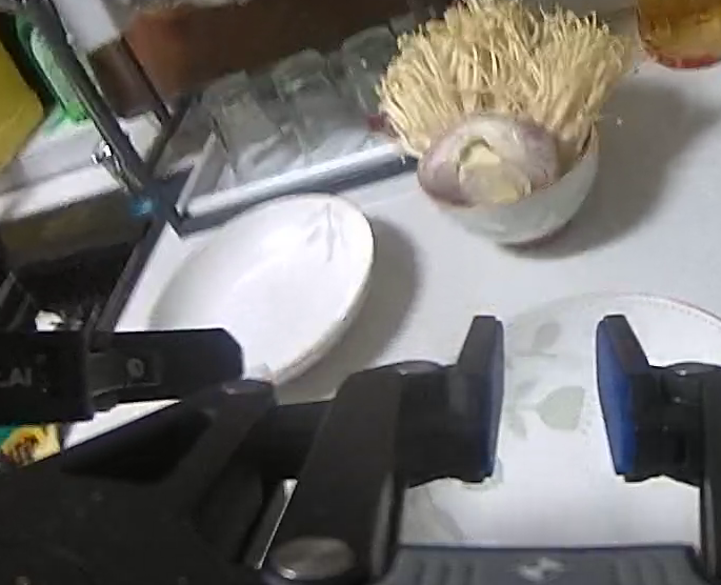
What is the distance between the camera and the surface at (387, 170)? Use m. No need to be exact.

0.62 metres

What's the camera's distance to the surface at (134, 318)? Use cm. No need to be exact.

65 centimetres

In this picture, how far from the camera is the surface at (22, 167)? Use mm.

951 millimetres

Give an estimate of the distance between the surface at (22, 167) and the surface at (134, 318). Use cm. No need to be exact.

43 centimetres

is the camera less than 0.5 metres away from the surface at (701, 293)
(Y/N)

Y

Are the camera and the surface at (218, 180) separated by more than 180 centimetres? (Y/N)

N

